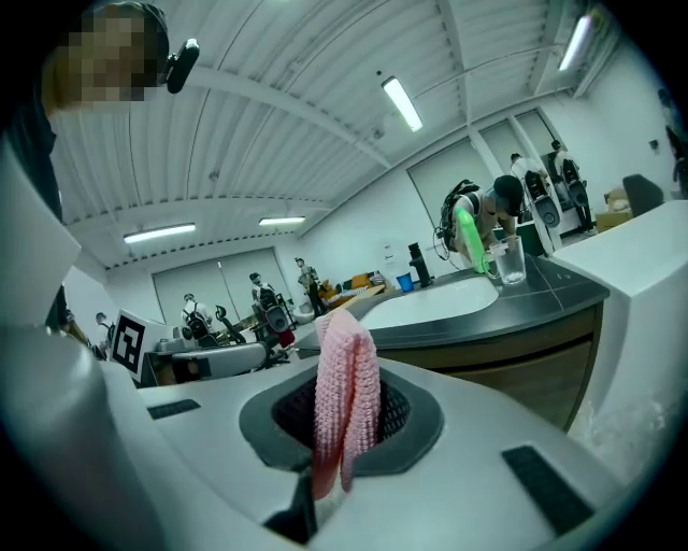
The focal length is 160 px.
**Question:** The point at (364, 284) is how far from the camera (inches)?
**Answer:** 167.0in.

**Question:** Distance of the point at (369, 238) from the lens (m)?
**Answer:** 4.132m.

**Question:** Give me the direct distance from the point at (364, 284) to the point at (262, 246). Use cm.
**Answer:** 325.9cm.

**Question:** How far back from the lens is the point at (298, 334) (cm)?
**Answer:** 358.0cm.

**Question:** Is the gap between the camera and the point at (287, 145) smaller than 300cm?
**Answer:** Yes.

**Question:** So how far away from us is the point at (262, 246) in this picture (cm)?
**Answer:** 463.5cm.

